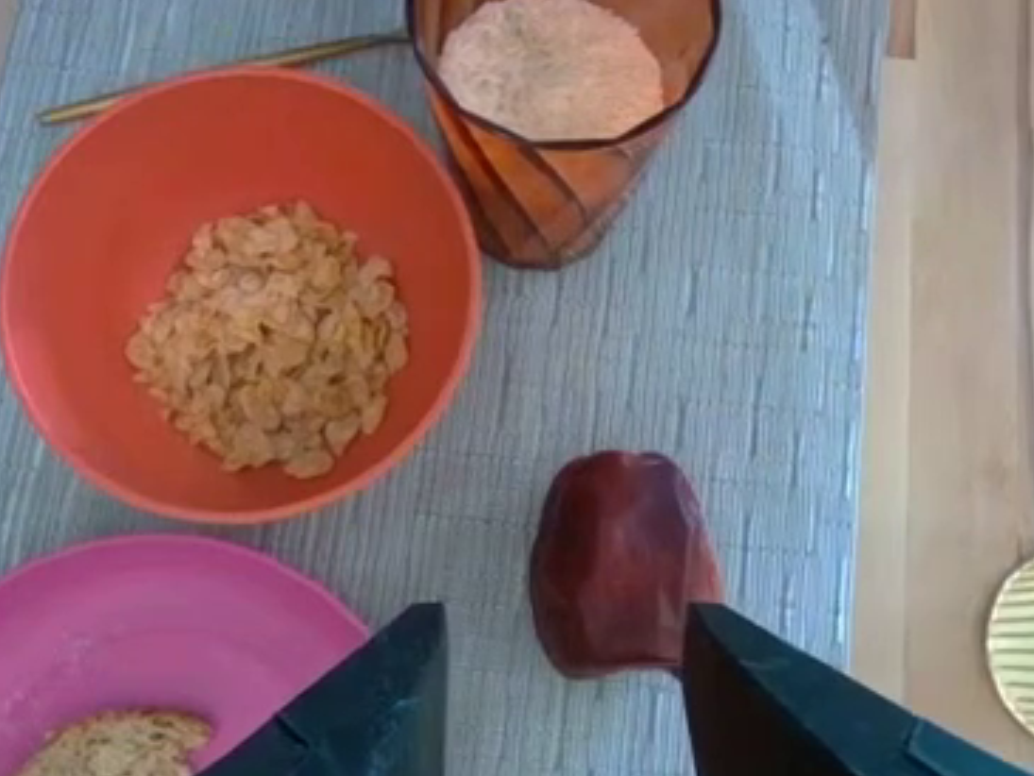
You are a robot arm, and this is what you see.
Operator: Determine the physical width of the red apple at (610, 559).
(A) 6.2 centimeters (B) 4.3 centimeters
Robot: A
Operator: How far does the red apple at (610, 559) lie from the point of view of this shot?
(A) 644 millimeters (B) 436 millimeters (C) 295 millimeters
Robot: C
